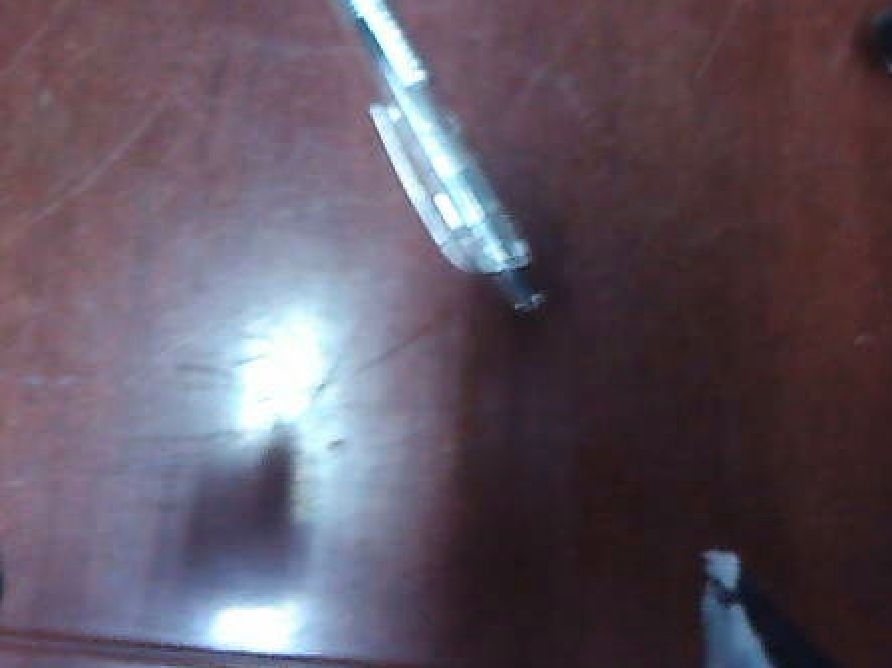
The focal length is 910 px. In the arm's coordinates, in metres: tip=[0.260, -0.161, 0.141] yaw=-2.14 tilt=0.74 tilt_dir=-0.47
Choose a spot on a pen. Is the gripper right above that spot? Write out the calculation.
Pen: pixel (452, 196)
Spot straight below the gripper: (430, 498)
Error right in the picture: about 0.004 m
Error up in the picture: about 0.063 m
Picture right, in the arm's axes = (cos(yaw), sin(yaw)) = (cos(-2.14), sin(-2.14)) = (-0.539, -0.842)
Picture up, in the arm's axes = (-sin(yaw), cos(yaw)) = (0.842, -0.539)
Move = error right * picture right + error up * picture up = 0.004 * (-0.539, -0.842) + 0.063 * (0.842, -0.539) = (0.051, -0.037) m
Goal = tip + move = (0.260, -0.161) + (0.051, -0.037) = (0.311, -0.198) m
Distance to move = sqrt(0.051^2 + (-0.037)^2) = 0.063 m
Lined up (within 0.02 m)? 0.063 >= 0.02, so no
